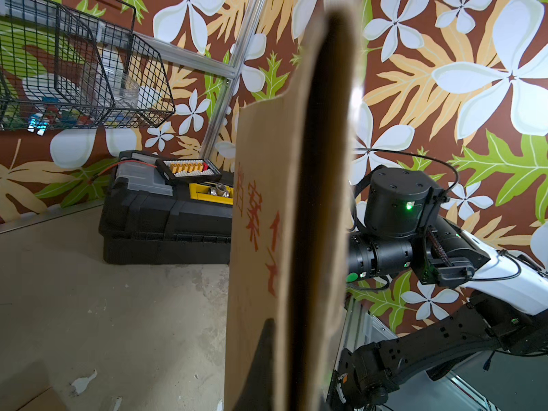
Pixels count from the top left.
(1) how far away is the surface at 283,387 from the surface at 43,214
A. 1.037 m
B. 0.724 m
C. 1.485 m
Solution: B
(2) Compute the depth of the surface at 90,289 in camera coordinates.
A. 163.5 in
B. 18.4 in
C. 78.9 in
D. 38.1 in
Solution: B
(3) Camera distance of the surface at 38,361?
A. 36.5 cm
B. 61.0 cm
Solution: A
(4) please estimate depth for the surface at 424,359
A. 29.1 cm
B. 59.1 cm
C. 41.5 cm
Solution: C
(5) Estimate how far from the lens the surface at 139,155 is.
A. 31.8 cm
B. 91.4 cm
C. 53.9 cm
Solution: C
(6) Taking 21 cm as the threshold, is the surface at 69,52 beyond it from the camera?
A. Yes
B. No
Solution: A
